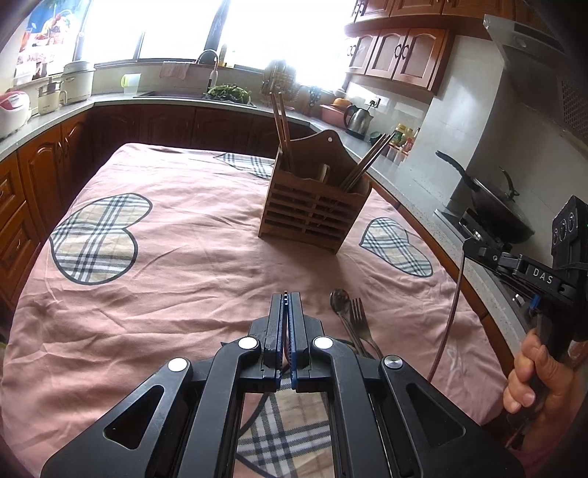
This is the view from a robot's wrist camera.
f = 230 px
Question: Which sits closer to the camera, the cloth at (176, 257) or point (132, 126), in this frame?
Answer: cloth at (176, 257)

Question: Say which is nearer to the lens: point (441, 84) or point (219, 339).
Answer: point (219, 339)

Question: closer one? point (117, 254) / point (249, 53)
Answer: point (117, 254)

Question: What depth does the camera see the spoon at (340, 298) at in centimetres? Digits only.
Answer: 29.1

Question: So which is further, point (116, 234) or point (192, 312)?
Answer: point (116, 234)

